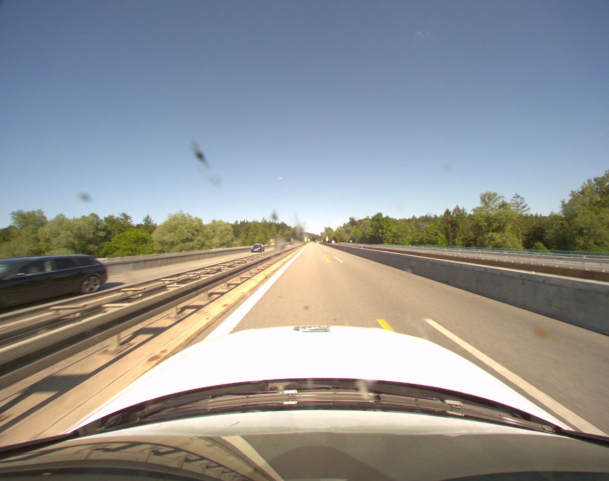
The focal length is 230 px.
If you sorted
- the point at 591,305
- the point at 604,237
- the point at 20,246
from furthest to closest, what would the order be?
the point at 604,237
the point at 20,246
the point at 591,305

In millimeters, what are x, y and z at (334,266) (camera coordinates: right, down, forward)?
(1450, 1545, 13004)

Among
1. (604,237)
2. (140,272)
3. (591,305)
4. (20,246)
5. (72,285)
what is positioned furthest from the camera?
(604,237)

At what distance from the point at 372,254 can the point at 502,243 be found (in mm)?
76202

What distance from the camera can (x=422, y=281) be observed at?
8067mm

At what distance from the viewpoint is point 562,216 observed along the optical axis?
6812 centimetres

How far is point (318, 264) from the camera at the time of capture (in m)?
14.2

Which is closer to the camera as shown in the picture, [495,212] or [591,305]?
[591,305]

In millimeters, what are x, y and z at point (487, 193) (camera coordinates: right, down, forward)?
(56436, -14339, 72044)

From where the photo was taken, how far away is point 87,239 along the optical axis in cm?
6582

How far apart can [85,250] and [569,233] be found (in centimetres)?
14001

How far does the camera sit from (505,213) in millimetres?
65498

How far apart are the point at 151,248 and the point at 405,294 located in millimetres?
71293

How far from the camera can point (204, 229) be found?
201ft

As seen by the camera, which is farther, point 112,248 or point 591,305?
point 112,248

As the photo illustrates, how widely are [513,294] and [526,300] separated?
0.34m

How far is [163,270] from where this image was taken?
46.7ft

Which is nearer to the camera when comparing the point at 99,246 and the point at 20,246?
the point at 20,246

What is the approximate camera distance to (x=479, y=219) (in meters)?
70.2

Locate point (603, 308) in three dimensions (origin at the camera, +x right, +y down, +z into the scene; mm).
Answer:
(4737, 1107, 3670)

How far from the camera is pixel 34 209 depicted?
5537 cm

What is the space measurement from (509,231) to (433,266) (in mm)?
83017

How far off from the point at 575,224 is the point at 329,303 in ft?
323
